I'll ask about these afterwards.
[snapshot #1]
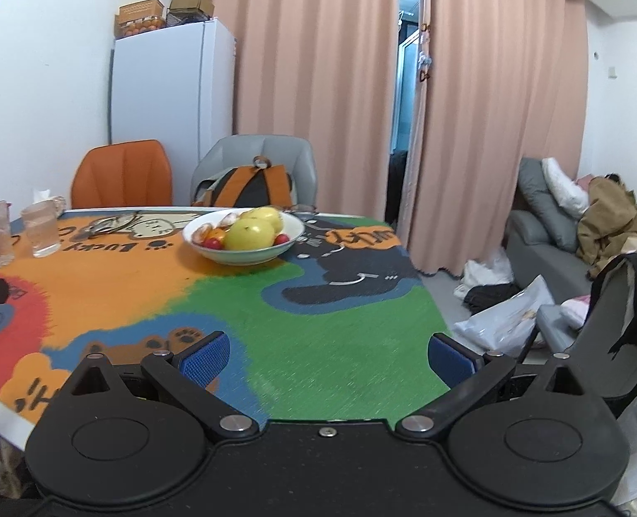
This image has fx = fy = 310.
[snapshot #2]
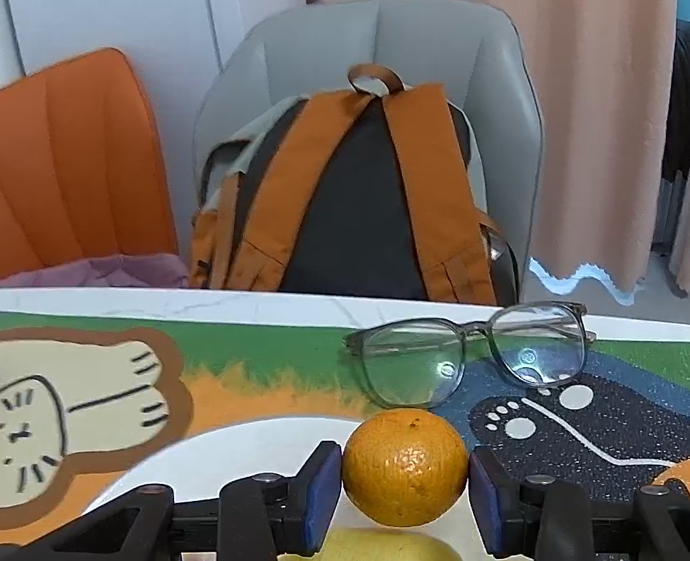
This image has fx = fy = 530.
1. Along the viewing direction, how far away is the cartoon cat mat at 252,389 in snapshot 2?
29.5 centimeters
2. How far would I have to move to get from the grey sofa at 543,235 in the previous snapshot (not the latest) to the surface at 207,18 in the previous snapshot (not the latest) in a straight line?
226.2 centimeters
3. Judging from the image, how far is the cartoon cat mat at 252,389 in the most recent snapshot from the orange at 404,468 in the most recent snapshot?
17.8 centimeters
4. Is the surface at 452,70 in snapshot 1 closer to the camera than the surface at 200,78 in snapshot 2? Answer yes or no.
no
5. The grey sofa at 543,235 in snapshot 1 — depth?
157.8 centimeters
